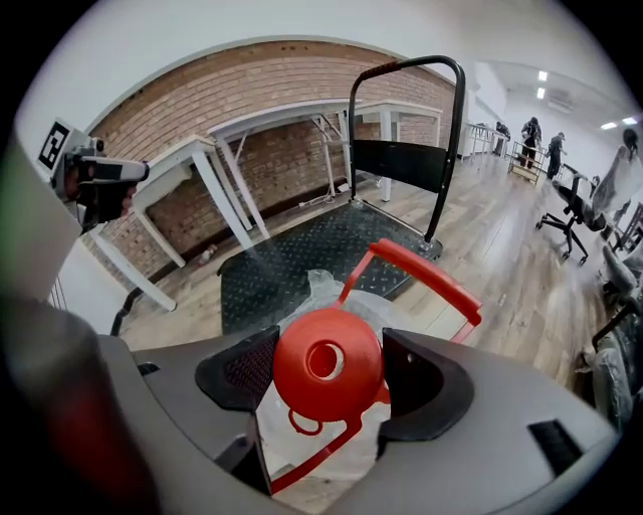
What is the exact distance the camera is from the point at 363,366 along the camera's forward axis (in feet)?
0.212

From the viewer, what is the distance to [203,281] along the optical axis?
88.4cm

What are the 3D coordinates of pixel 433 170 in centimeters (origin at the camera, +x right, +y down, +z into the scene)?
(32.0, -27.2, 38.2)

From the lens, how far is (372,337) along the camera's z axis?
76 millimetres

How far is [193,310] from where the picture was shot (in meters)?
0.720

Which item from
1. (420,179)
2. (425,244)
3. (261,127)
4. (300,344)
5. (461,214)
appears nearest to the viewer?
(300,344)

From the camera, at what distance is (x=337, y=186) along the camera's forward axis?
4.820 feet

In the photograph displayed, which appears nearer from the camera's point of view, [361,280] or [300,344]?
[300,344]

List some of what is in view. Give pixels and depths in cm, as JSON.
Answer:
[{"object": "cap", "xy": [328, 361], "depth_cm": 7.6}]

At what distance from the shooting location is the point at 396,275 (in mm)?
501

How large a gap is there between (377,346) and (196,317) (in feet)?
3.457

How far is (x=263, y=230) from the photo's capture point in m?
0.921

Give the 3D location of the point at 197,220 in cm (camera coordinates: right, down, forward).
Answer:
(-110.2, -30.5, 100.3)

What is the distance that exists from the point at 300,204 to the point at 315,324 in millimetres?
1443

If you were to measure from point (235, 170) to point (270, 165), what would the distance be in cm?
53.8

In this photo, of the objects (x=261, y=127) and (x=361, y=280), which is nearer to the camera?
(x=361, y=280)

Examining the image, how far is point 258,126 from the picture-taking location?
68.4 centimetres

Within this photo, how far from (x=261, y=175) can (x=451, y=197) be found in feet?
5.551
